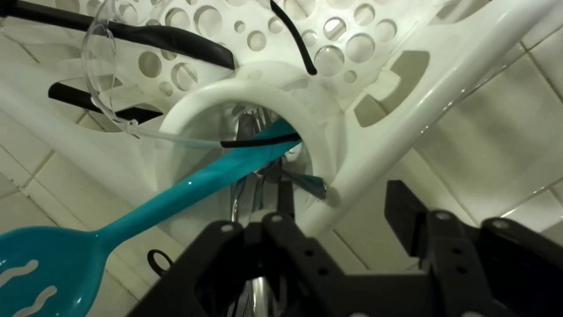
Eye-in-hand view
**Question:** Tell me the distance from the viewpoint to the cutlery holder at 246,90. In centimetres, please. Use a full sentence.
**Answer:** Relative to the camera, the cutlery holder at 246,90 sits at a depth of 19.0 cm.

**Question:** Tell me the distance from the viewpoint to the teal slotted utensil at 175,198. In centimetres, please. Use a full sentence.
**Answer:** Relative to the camera, the teal slotted utensil at 175,198 sits at a depth of 20.6 cm.

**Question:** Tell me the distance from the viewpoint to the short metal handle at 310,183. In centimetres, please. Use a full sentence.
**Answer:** Relative to the camera, the short metal handle at 310,183 sits at a depth of 20.1 cm.

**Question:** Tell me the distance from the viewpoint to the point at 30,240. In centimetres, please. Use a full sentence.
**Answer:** Relative to the camera, the point at 30,240 sits at a depth of 17.7 cm.

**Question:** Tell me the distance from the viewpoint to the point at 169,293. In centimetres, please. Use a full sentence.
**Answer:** Relative to the camera, the point at 169,293 sits at a depth of 8.6 cm.

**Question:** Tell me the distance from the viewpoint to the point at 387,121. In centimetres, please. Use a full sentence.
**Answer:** Relative to the camera, the point at 387,121 sits at a depth of 19.2 cm.

